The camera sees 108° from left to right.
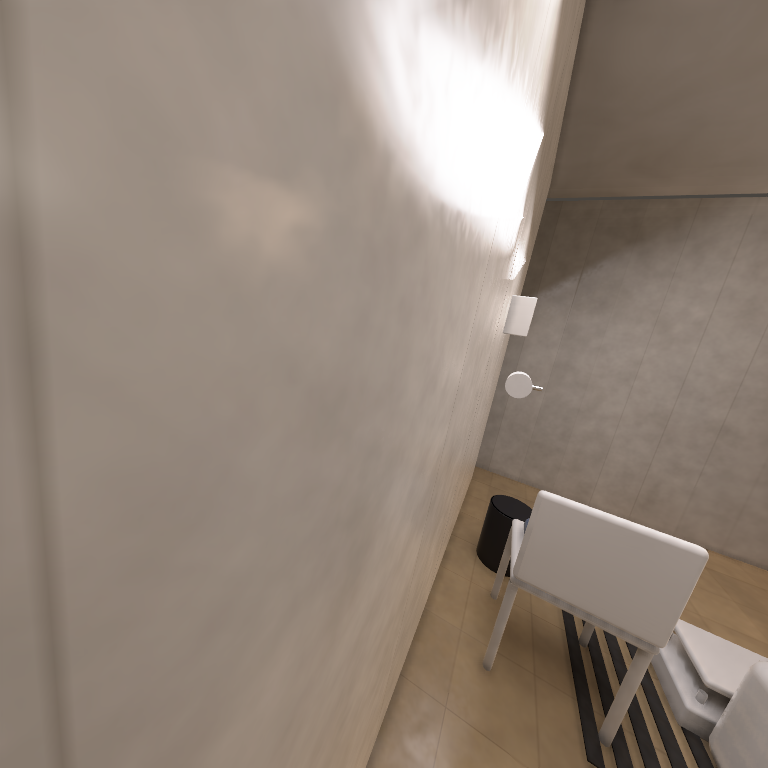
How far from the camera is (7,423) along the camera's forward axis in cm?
6.3

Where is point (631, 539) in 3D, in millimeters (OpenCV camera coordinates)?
(759, 477, 845)

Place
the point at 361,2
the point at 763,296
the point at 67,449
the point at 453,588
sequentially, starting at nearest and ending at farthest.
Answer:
the point at 67,449, the point at 361,2, the point at 453,588, the point at 763,296

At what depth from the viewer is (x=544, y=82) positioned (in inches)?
25.20

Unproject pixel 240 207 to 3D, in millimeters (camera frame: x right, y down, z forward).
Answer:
(-50, -62, 97)

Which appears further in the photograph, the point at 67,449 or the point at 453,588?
the point at 453,588

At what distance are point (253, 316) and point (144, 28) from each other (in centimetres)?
7.4

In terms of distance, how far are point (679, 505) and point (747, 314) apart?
154.2 cm

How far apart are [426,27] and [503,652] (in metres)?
1.791

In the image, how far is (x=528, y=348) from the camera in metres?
2.629

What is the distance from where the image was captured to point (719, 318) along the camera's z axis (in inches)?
81.16

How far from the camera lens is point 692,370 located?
2.154 metres

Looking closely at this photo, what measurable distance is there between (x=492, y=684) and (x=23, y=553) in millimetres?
1596

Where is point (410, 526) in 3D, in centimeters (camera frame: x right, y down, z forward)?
(5.0, 26.8, 51.8)

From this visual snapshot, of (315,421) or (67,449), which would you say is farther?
(315,421)

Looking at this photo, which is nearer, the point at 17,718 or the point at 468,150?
the point at 17,718

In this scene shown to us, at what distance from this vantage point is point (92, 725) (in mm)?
95

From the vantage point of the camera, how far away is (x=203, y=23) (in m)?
0.076

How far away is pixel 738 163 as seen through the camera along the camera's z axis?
5.472ft

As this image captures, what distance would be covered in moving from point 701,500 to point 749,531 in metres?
0.334

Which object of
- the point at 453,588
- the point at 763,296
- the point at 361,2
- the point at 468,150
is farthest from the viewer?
the point at 763,296

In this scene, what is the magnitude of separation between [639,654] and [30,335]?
151.8 cm

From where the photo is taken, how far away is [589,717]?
1019mm
